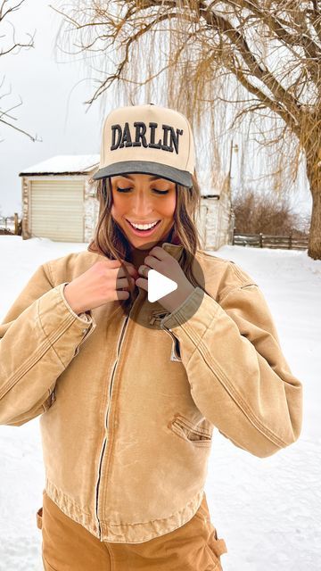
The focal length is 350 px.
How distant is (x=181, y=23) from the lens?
249 cm

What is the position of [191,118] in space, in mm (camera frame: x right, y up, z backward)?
(234, 1274, -2686)

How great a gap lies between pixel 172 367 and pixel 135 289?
208 millimetres

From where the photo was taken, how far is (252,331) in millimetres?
763

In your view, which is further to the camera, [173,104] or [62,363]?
[173,104]

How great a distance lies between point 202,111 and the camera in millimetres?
2750

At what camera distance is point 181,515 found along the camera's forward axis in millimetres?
849

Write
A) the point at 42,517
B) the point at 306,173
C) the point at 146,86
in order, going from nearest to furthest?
the point at 42,517 → the point at 146,86 → the point at 306,173

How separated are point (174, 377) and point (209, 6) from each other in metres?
3.23

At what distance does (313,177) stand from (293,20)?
6.34 ft

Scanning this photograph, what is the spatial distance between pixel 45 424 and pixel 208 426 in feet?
1.34

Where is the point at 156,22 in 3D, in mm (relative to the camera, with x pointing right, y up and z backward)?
(-29, 1866, -2504)

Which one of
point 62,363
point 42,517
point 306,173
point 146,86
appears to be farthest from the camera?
point 306,173

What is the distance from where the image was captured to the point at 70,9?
2584mm

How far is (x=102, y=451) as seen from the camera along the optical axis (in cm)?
80

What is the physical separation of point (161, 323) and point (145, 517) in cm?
46

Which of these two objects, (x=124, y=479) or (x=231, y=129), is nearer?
(x=124, y=479)

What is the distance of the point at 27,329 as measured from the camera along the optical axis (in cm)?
77

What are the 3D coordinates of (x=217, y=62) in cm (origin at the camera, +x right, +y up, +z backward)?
(48, 189, -298)

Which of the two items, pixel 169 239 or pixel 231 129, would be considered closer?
pixel 169 239

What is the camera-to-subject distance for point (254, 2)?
10.3 ft

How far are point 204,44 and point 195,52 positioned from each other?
17cm

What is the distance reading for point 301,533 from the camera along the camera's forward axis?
166 centimetres
